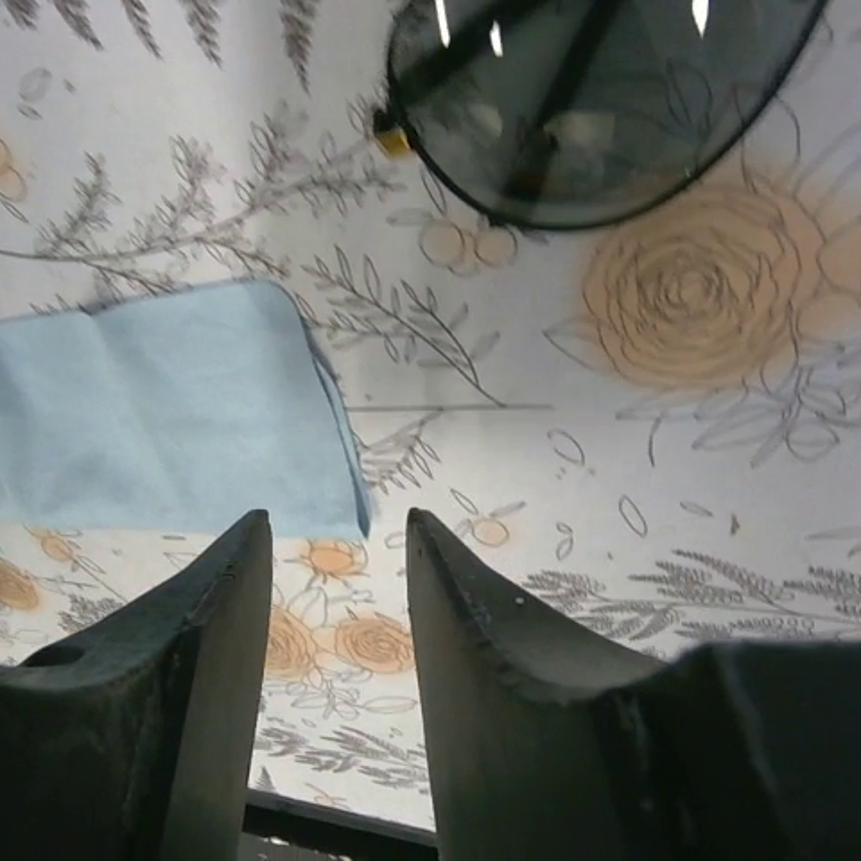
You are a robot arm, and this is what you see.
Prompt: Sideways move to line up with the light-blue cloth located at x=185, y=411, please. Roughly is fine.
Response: Left 4 centimetres.

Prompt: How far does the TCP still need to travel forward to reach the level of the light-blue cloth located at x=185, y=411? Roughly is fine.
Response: Approximately 5 centimetres.

